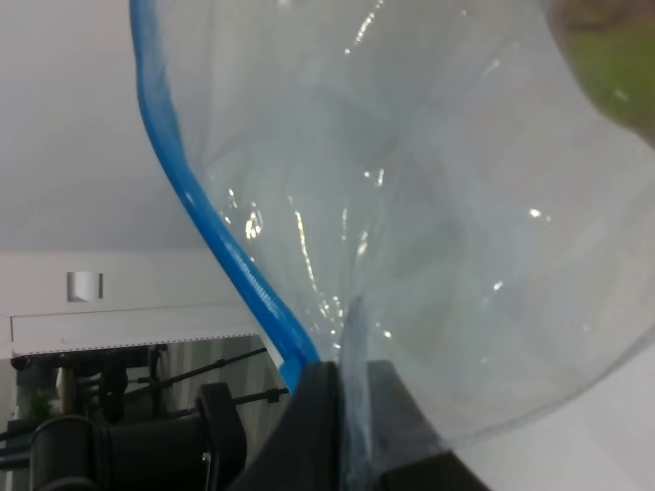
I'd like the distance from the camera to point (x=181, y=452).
52.8 centimetres

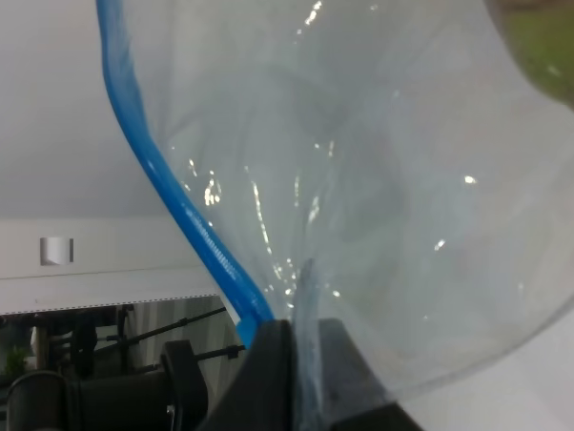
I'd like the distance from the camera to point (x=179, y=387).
52.9 centimetres

